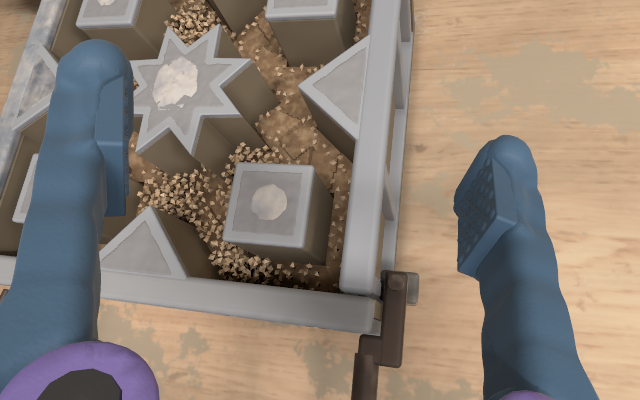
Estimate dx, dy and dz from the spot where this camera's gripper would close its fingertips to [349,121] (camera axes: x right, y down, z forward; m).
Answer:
(0.016, -0.017, 0.077)

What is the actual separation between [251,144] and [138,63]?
3.04 inches

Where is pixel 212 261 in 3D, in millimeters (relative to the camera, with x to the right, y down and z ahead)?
(-61, 35, 253)

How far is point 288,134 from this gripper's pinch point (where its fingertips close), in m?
0.14

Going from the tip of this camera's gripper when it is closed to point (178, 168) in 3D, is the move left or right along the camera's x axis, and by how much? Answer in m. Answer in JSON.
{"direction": "left", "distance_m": 0.082}

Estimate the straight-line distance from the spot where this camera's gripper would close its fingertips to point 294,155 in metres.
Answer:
0.13

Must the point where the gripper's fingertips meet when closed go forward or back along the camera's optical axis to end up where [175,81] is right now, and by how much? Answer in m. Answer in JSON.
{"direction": "forward", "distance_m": 0.106}

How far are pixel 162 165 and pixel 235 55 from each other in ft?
0.26

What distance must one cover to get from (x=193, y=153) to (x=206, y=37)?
6.8cm

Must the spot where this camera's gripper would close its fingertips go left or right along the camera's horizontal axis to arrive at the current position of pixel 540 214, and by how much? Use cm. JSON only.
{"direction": "right", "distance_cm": 6.0}

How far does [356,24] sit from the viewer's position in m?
0.29

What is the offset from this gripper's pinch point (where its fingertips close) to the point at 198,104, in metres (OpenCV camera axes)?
(-0.061, -0.029, 0.099)

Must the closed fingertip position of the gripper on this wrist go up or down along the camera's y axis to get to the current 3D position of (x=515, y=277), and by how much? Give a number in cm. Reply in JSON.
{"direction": "down", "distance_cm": 3.8}

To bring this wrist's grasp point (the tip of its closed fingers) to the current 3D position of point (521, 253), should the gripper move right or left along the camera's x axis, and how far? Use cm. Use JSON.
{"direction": "right", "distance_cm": 4.8}

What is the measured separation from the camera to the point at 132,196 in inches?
10.78

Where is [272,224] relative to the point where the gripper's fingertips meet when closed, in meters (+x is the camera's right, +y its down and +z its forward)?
(-0.019, 0.032, 0.070)

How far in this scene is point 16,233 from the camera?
263mm

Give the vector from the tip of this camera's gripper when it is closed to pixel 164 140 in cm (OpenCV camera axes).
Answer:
(-8.2, -1.1, 10.6)

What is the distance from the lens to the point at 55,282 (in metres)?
0.07

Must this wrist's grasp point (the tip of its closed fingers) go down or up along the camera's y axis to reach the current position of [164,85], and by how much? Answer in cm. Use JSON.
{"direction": "up", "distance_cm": 4.1}
